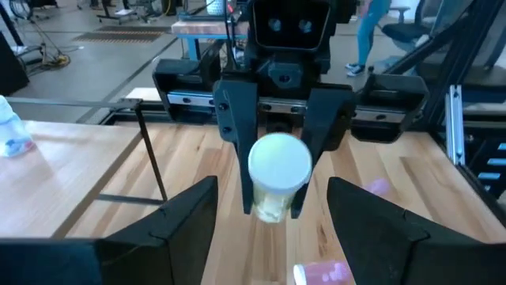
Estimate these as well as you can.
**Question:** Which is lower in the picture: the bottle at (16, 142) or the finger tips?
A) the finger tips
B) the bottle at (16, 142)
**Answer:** A

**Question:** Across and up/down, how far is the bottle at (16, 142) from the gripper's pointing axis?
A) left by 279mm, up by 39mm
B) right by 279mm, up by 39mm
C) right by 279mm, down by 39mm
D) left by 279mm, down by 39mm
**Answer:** D

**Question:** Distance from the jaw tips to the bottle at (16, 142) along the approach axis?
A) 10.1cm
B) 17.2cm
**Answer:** B

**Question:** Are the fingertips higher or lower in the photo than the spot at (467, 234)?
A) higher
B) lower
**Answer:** A

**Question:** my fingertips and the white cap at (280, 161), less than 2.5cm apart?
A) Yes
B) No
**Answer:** A

